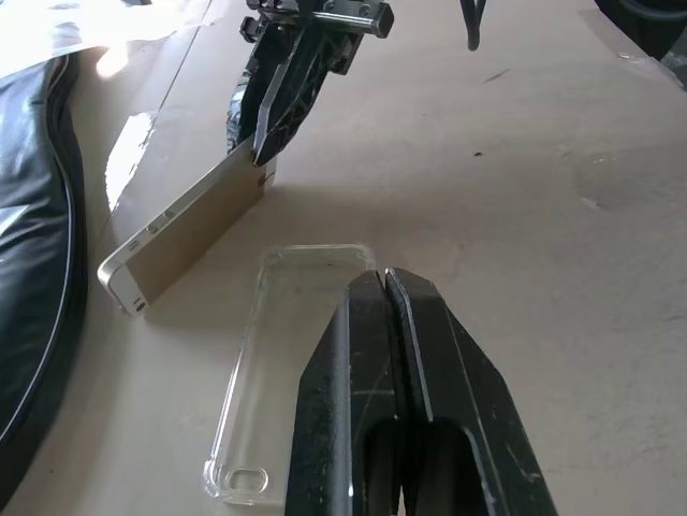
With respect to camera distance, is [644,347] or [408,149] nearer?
[644,347]

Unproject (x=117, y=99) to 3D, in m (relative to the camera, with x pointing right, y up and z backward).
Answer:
(-0.224, 0.157, -0.413)

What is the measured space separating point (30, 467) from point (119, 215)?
16.6 cm

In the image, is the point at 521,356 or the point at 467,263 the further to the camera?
the point at 467,263

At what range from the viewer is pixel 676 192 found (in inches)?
8.70

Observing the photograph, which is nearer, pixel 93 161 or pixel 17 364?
pixel 17 364

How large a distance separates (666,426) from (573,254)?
8.4 centimetres

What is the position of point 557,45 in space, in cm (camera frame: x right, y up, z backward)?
(17.0, 16.9, -33.3)

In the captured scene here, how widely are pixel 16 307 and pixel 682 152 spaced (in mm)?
374

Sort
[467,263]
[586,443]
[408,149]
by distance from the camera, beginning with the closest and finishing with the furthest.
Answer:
[586,443] < [467,263] < [408,149]

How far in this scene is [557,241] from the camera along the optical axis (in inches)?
8.47

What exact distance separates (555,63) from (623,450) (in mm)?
280

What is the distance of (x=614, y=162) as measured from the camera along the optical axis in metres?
0.243

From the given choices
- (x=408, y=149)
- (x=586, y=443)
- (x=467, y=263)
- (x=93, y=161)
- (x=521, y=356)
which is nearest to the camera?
(x=586, y=443)

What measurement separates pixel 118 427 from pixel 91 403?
0.87 inches

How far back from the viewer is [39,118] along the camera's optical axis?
0.320 meters

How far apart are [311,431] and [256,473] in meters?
0.133

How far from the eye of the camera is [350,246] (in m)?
0.239

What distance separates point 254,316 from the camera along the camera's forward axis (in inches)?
8.67

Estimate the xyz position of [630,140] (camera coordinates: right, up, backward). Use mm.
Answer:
(173, 71, -252)

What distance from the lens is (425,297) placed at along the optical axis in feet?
0.256

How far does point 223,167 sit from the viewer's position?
0.223m

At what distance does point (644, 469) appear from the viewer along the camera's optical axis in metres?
0.146
